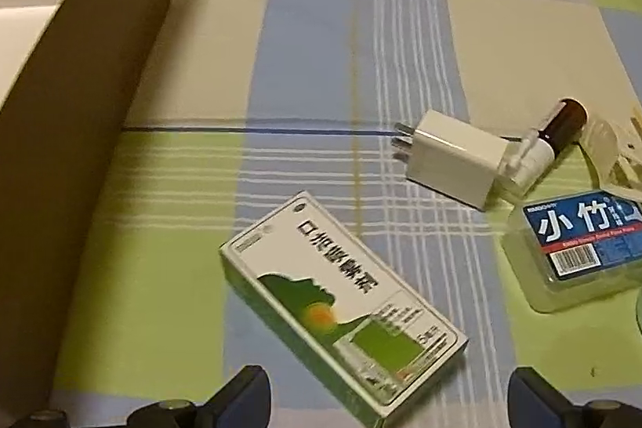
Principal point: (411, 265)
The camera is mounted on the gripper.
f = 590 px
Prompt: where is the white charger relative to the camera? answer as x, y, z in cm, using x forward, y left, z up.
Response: 31.9, -3.3, 4.2

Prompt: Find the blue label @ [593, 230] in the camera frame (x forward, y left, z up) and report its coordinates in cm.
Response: 30.5, -11.0, 0.1

